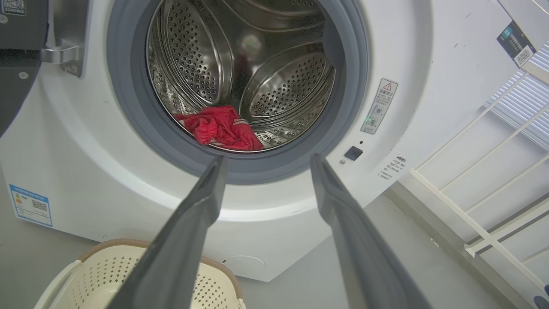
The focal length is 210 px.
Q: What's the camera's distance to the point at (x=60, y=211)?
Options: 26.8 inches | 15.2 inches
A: 15.2 inches
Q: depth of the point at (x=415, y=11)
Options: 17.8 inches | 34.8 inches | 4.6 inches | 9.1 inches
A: 9.1 inches
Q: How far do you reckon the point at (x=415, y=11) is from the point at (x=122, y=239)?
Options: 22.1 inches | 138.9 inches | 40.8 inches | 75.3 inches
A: 22.1 inches
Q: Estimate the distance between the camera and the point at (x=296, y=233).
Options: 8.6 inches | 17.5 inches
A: 17.5 inches
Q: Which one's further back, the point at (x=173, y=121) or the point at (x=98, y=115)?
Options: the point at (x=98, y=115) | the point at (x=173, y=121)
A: the point at (x=173, y=121)
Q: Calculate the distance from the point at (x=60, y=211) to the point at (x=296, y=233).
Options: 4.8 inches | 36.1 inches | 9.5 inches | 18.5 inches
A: 18.5 inches
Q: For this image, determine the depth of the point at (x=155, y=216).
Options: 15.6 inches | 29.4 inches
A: 15.6 inches
